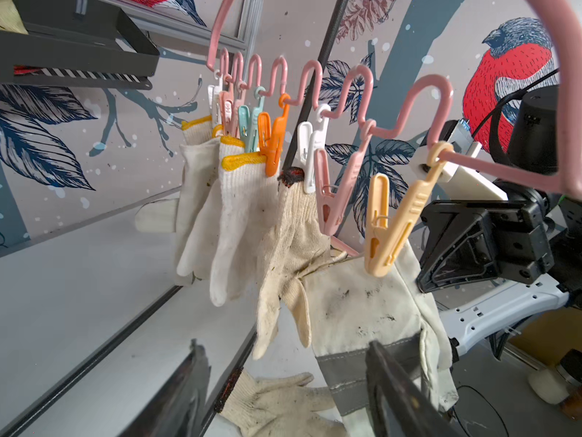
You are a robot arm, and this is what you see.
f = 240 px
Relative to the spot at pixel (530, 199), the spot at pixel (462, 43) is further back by 0.31 m.
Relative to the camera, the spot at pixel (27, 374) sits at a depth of 0.33 m.
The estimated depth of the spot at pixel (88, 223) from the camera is 0.56 m.
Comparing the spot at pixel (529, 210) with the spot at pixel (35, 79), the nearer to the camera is the spot at pixel (529, 210).
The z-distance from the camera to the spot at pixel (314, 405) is 0.43 m.
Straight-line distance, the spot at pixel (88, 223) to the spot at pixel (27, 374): 0.32 m.
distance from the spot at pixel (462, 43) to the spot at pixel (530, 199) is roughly 0.49 m
